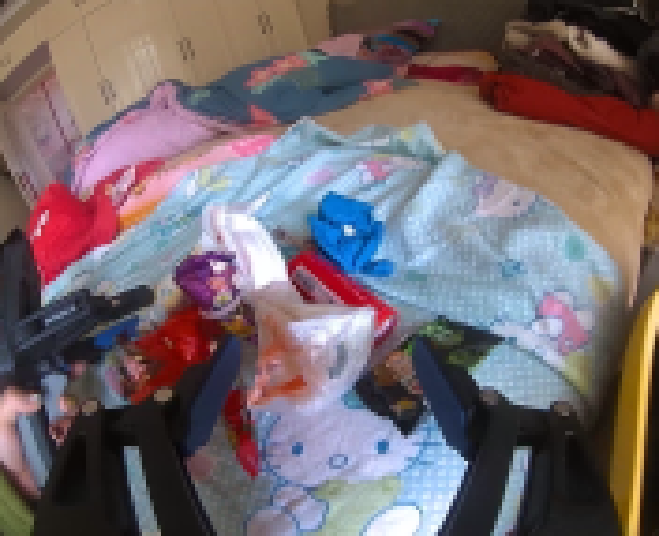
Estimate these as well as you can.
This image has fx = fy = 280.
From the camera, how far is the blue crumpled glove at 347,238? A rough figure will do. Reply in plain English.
It's roughly 22 centimeters from the lens.

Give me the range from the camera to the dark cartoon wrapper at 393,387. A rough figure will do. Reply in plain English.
Maybe 13 centimeters.

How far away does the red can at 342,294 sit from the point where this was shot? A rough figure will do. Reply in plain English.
The camera is 18 centimeters from the red can at 342,294.

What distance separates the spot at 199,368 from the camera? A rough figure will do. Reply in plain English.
Estimated at 8 centimeters.

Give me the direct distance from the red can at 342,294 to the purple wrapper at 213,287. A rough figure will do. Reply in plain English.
It comes to 8 centimeters.

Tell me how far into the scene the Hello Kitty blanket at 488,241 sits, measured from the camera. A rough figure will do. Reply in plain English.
The camera is 20 centimeters from the Hello Kitty blanket at 488,241.

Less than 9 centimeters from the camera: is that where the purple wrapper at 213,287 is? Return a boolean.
false

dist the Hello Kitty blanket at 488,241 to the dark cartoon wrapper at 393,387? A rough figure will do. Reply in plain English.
About 14 centimeters, straight-line.

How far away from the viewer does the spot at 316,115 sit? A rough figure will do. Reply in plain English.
It's about 71 centimeters away.

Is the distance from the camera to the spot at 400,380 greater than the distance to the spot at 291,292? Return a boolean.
false

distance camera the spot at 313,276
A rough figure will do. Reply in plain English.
20 centimeters from the camera.

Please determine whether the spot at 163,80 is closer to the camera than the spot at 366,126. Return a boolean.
false

